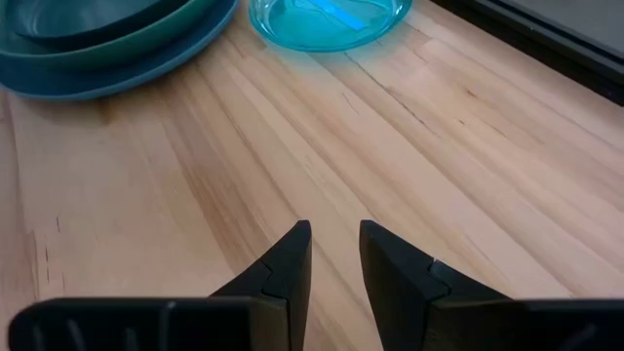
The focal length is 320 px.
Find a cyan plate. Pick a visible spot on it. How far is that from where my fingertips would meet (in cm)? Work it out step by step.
Where the fingertips would meet: at (340, 231), depth ≈ 10.9 cm
Cyan plate: at (327, 19), depth ≈ 30.4 cm
Ahead = object depth − fingertip depth = 30.4 − 10.9 = 19.5 cm
Right of the fingertips ≈ 0.6 cm
Down from the fingertips ≈ -17.1 cm
Total distance = √(ahead² + right² + down²) = √(19.5² + 0.6² + (-17.1)²) = 25.9 cm
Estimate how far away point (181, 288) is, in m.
0.19
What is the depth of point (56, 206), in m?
0.23
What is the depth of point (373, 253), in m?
0.09
